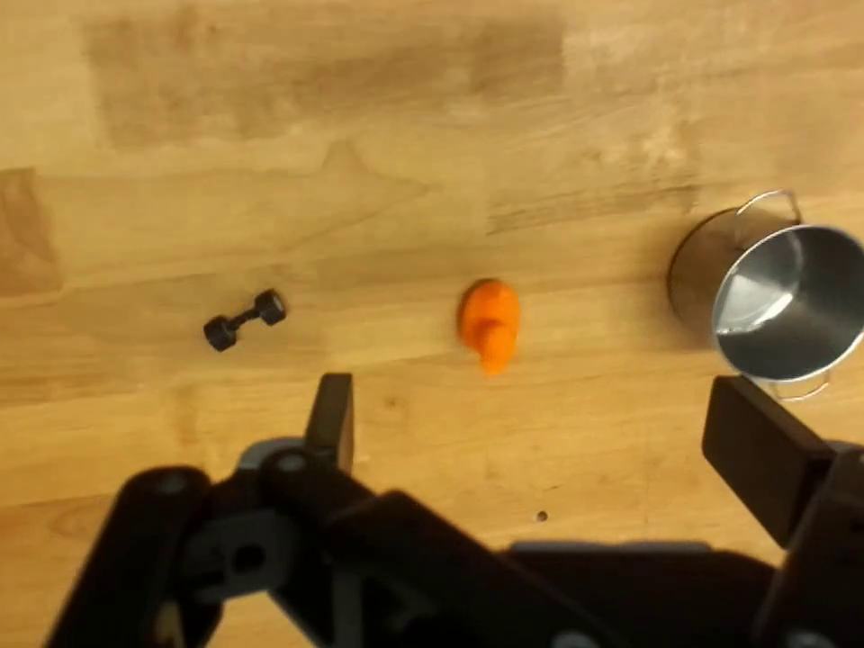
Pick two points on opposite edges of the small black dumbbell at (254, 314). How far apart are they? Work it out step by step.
Real span ≈ 5.5 cm
Opposite edges: (207, 340), (283, 300)
Span in the image = √((283 - 207)² + (340 - 300)²) = 86 px
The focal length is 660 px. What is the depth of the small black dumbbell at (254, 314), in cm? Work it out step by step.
Distance from the camera = focal length · real span / span in the image = 660 · 5.5 / 86 = 42.2 cm
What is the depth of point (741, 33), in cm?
38.7
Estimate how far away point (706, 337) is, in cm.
40.0
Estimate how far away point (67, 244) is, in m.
0.410
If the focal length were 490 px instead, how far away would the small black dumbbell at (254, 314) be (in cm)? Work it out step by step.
Distance from the camera = focal length · real span / span in the image = 490 · 5.5 / 86 = 31.3 cm
